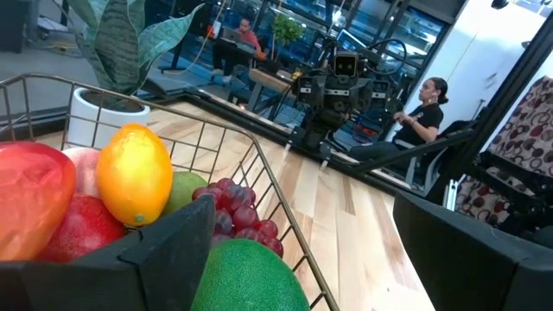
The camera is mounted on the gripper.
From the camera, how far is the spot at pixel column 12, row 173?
Approx. 13.8 centimeters

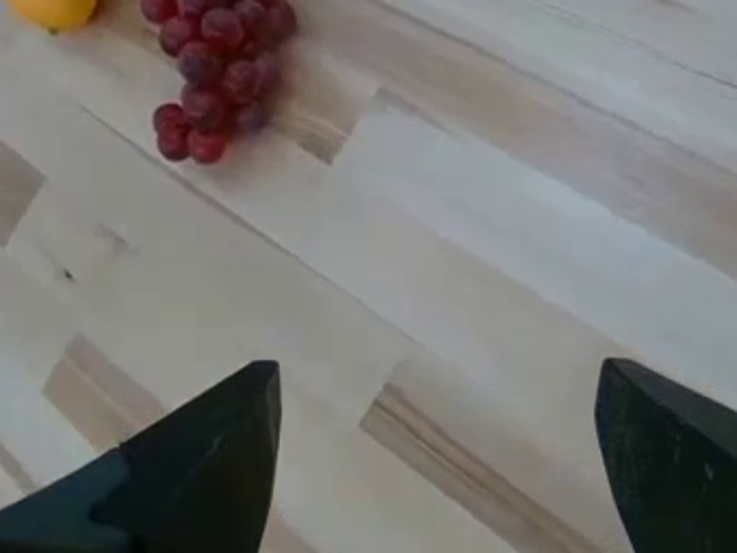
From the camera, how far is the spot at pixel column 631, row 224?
Approx. 27.8 centimeters

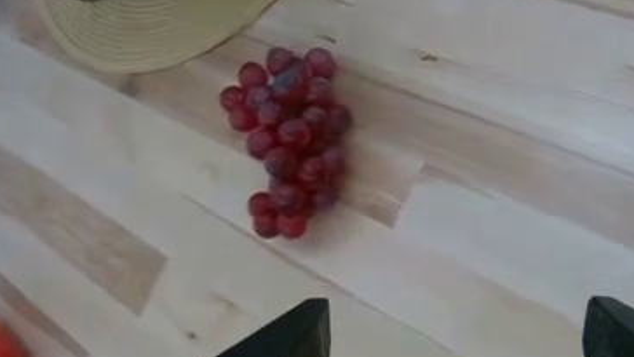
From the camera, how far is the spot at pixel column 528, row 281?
Approx. 27.6 centimeters

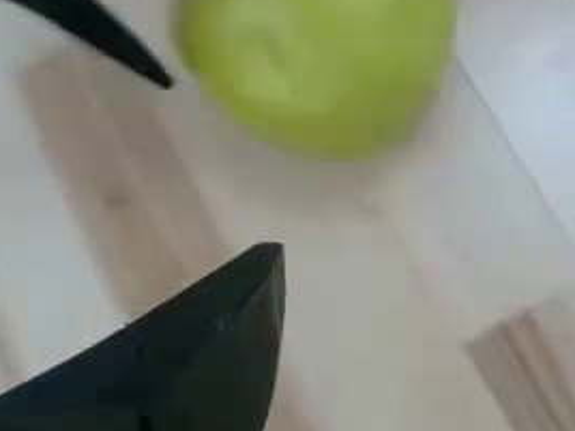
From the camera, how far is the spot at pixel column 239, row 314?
Approx. 8.4 centimeters

